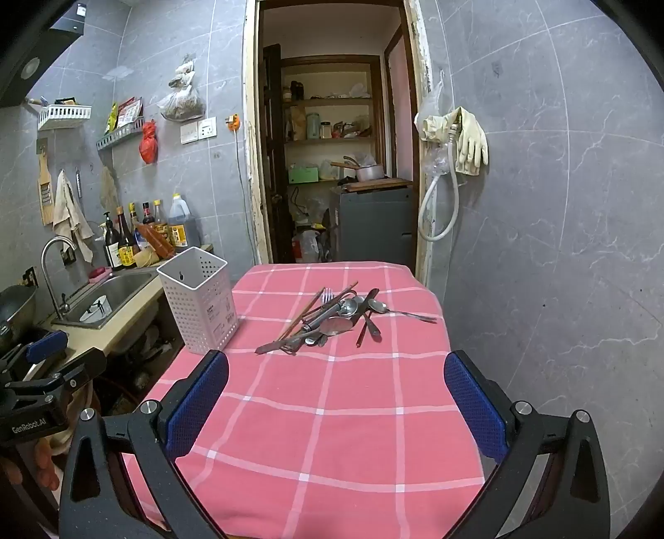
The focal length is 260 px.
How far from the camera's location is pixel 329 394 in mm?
326

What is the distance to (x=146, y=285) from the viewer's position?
26.16 inches

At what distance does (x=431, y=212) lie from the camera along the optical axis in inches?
39.13

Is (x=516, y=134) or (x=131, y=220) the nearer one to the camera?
(x=516, y=134)

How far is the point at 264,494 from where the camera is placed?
0.185m

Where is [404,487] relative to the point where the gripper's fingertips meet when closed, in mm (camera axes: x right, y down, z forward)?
(73, 182, 65)

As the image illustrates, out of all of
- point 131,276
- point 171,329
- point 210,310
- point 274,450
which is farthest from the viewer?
point 171,329

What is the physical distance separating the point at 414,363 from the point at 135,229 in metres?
1.122

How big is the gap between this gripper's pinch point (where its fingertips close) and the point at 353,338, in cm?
31.2

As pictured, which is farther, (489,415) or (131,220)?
(131,220)

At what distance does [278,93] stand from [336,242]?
4.038 ft

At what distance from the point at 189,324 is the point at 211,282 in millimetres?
83

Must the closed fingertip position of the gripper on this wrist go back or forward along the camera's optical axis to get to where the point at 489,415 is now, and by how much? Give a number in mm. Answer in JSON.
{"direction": "back", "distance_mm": 66}

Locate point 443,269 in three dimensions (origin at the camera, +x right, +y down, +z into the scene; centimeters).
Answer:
(51.3, -4.7, 111.6)

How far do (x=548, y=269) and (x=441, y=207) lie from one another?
0.579 m

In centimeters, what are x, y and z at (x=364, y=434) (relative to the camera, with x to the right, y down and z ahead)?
(3.8, 18.5, 26.2)

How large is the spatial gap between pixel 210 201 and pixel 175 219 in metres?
0.169

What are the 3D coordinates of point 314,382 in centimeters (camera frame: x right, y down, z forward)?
(-2.7, 14.9, 34.7)

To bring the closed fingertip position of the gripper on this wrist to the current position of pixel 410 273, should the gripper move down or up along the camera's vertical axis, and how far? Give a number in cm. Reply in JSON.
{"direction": "up", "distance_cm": 5.3}

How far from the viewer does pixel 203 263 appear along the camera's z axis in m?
0.446

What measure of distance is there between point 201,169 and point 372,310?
90.1 centimetres

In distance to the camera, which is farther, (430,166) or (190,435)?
(430,166)

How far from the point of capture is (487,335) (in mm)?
791

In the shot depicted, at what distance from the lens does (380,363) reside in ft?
1.218

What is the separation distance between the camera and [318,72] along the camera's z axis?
1761 millimetres

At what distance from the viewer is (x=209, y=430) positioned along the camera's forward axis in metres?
0.253

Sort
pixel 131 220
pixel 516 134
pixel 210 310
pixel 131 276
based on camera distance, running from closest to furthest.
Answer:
pixel 210 310, pixel 516 134, pixel 131 276, pixel 131 220
